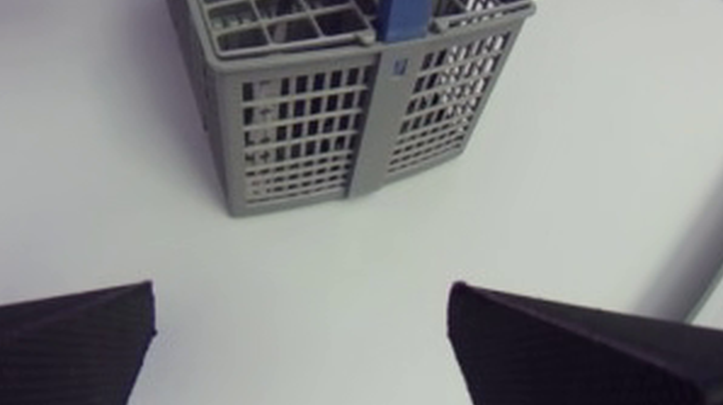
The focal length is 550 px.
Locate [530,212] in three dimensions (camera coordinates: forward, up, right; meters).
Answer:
(0.319, -0.007, 0.101)

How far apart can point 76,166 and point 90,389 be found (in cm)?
25.1

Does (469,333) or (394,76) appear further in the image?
(394,76)

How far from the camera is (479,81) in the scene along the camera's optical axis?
26.7cm

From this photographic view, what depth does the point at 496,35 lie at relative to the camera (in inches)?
9.33

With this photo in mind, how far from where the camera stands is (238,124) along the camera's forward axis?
0.725ft

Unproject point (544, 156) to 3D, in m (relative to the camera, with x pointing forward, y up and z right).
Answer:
(0.344, 0.028, 0.119)

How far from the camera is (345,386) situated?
0.252 meters

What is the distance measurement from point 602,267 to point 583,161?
7.8cm

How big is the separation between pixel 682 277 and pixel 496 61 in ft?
0.626

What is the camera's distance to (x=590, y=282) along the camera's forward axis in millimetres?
299

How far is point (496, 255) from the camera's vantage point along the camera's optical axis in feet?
0.987

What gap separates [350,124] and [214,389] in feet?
0.453

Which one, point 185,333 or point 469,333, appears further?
point 185,333

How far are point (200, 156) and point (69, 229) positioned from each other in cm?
8.7

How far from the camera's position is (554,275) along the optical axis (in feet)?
0.981

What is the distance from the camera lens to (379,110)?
238 millimetres

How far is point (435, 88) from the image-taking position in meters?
0.252

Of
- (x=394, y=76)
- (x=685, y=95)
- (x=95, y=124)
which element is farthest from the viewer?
(x=685, y=95)

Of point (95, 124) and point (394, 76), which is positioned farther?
point (95, 124)

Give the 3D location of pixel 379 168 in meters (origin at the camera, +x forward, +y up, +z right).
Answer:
(0.284, 0.017, 0.009)

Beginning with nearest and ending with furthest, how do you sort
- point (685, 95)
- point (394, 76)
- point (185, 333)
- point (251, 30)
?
point (251, 30)
point (394, 76)
point (185, 333)
point (685, 95)

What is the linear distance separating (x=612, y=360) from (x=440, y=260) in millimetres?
236
